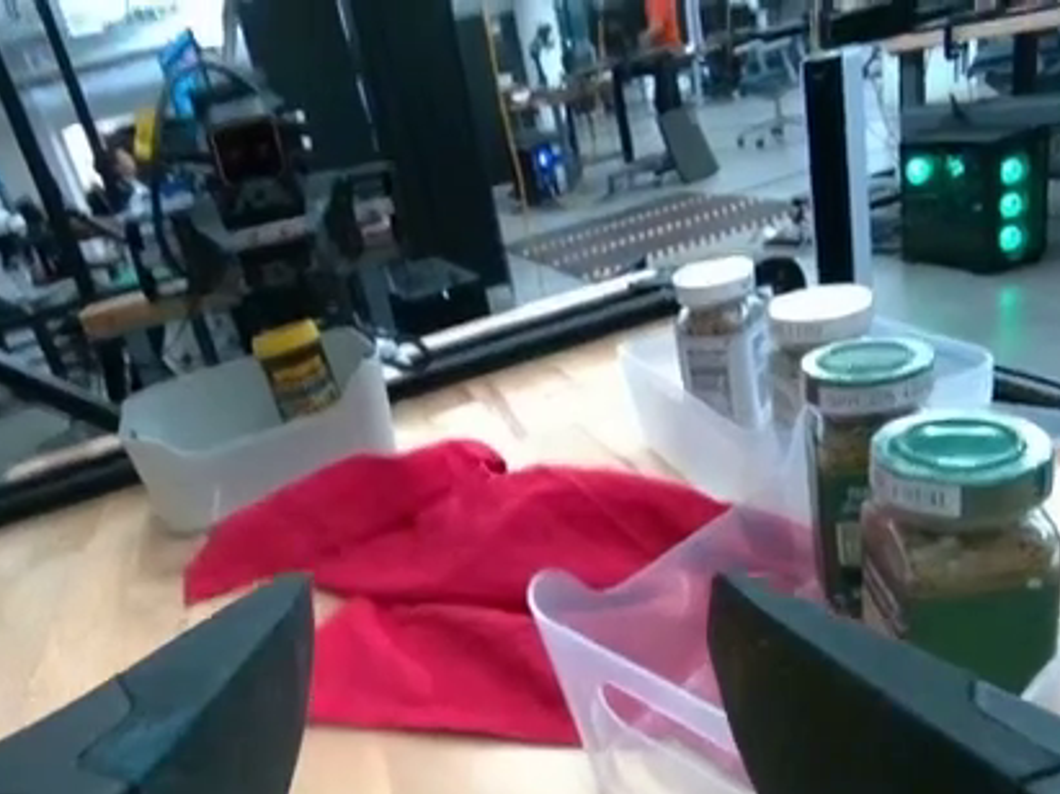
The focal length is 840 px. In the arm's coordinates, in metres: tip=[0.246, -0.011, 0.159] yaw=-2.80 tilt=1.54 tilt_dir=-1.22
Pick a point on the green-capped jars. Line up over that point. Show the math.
Green-capped jars: at (955, 558)
Going straight down, the gripper lands: below the picture
Gap right in the picture ≈ 0.113 m
Gap up in the picture ≈ 0.108 m
Picture right, in the arm's axes = (cos(yaw), sin(yaw)) = (cos(-2.80), sin(-2.80)) = (-0.942, -0.335)
Picture up, in the arm's axes = (-sin(yaw), cos(yaw)) = (0.335, -0.942)
Move = gap right · picture right + gap up · picture up = 0.113 · (-0.942, -0.335) + 0.108 · (0.335, -0.942) = (-0.070, -0.140) m
Goal = tip + move = (0.246, -0.011) + (-0.070, -0.140) = (0.176, -0.151) m
Distance to move = √((-0.070)² + (-0.140)²) = 0.157 m
Lined up to begin with (within 0.02 m)? 0.157 ≥ 0.02, so no
